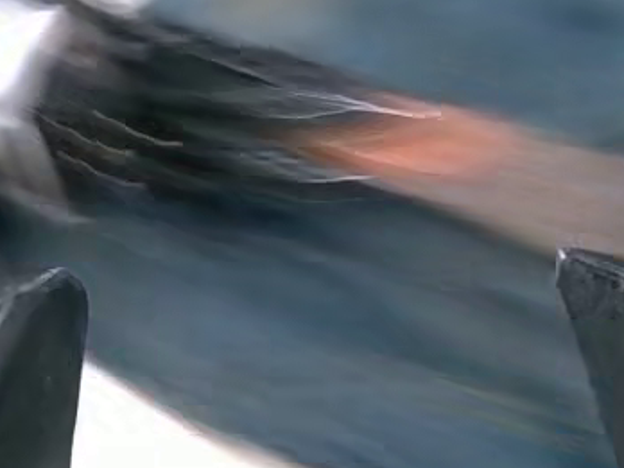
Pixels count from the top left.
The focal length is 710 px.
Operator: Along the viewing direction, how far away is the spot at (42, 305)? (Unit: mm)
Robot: Relative to the camera, the spot at (42, 305) sits at a depth of 79 millimeters.
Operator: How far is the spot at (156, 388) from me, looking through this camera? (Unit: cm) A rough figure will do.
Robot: Relative to the camera, the spot at (156, 388) sits at a depth of 27 centimeters.
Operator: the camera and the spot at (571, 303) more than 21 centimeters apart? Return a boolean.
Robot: false
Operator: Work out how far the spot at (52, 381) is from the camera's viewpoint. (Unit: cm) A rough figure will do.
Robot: The camera sees the spot at (52, 381) at a depth of 8 centimeters.
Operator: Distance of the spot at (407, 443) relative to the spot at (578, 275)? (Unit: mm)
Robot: Straight-line distance, the spot at (578, 275) to the spot at (407, 443): 116 millimeters.
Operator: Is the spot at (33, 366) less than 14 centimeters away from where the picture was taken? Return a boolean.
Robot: true
